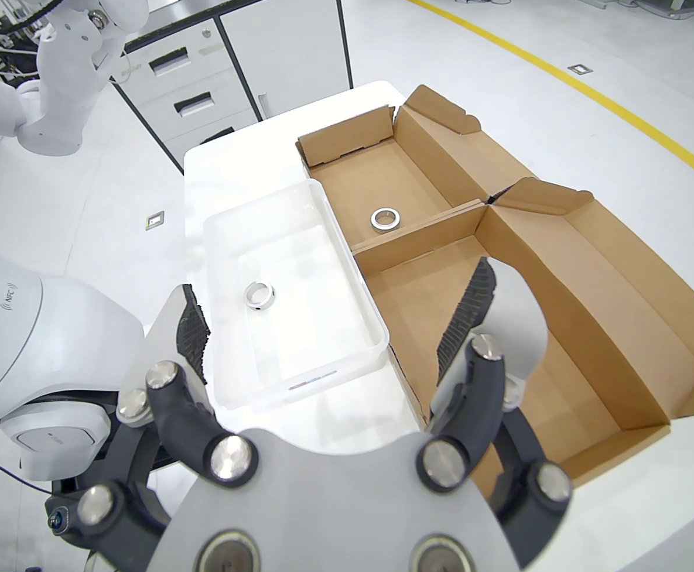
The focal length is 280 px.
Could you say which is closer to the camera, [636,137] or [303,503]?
[303,503]

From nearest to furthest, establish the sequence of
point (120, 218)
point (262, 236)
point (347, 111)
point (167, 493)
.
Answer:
point (167, 493) < point (262, 236) < point (347, 111) < point (120, 218)

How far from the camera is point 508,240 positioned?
387mm

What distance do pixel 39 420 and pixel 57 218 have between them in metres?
2.324

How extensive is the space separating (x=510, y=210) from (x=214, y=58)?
3.142ft

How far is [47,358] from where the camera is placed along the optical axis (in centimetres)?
34.6

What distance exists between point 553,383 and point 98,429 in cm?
65.6

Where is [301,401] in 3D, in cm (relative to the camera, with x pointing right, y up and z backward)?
(-6.3, -15.2, -37.9)

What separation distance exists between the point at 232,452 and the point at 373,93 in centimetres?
86.1

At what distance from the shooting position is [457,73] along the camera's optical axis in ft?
6.334

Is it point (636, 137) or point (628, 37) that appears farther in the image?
point (628, 37)

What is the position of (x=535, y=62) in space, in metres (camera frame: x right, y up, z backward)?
(1.350, 1.590, -1.824)

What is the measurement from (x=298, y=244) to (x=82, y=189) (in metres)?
2.485

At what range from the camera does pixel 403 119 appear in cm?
56.4

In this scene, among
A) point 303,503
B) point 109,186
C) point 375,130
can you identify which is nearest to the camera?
point 303,503

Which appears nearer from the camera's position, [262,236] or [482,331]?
[482,331]

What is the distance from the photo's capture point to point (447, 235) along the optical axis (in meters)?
0.433

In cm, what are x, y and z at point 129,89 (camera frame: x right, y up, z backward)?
(-68.3, 61.2, -79.6)

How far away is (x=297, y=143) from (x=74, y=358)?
0.509 metres

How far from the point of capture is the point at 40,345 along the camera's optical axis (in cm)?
34.4

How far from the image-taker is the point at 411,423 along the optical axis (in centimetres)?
34.4

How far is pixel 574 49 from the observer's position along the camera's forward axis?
1.838m

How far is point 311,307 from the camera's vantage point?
439 mm
